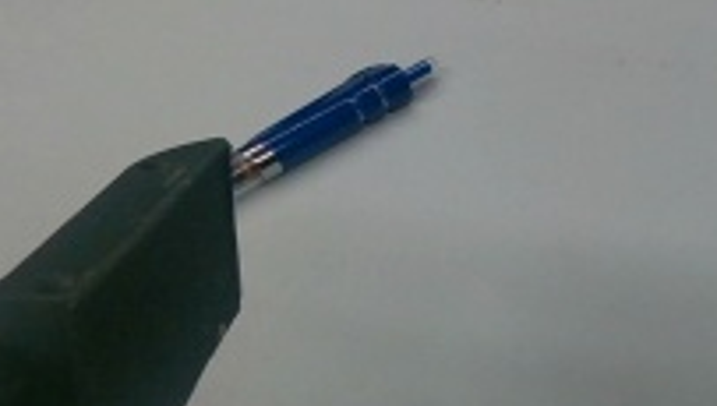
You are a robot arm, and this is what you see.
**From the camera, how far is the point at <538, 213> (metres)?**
0.195 metres.

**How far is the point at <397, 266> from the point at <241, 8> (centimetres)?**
11.5 centimetres.

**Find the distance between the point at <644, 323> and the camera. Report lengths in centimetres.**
17.4 centimetres.

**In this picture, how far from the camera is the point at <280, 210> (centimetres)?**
21.2 centimetres.

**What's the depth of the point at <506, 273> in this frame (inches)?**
7.4 inches.

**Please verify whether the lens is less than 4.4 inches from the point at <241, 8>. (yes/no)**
No.

